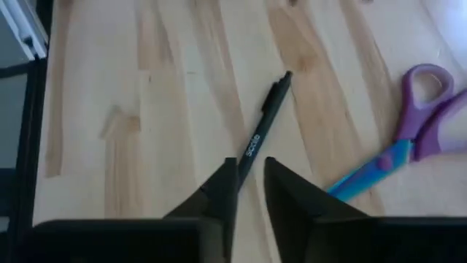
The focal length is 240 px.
> After swapping the positions of the pen at (261, 131) and the scissors at (408, 150) in an editor, which side of the pen at (261, 131) is the scissors at (408, 150) on, right or left?
left
> To retreat from the scissors at (408, 150), should a gripper at the image's centre head right or left in the picture?
left
